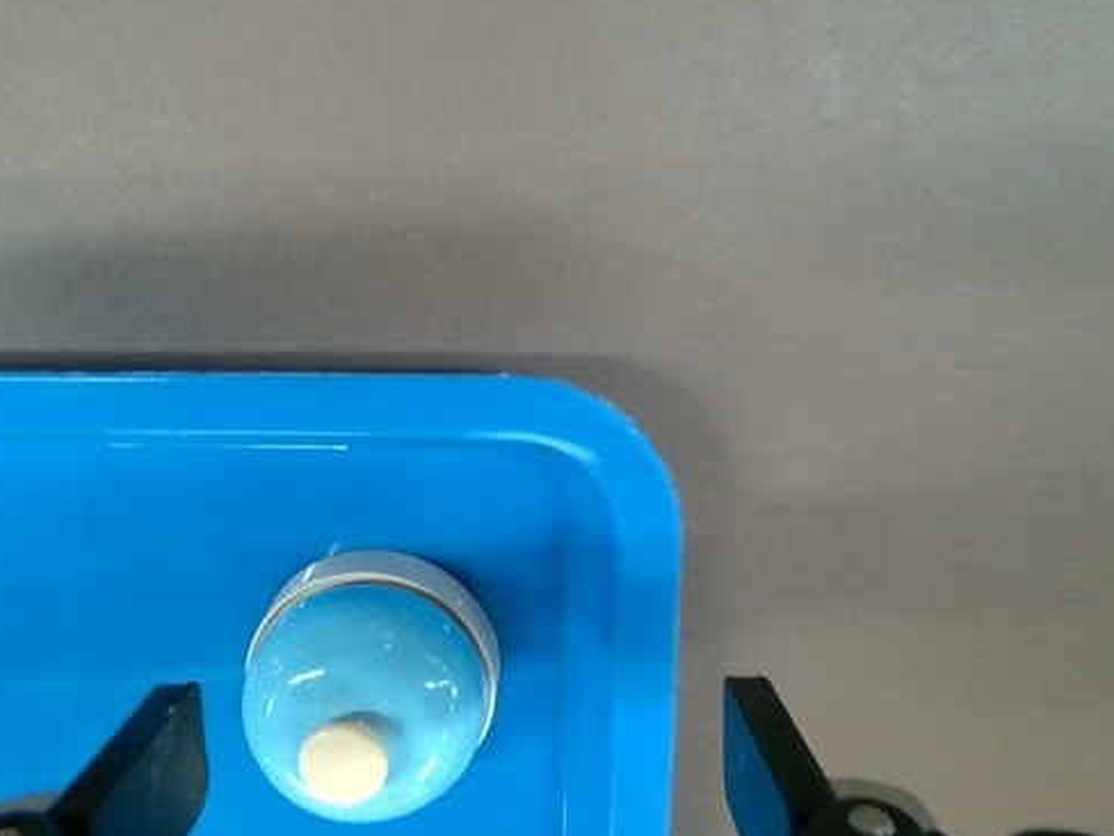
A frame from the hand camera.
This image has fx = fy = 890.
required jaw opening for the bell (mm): 61
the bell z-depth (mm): 198
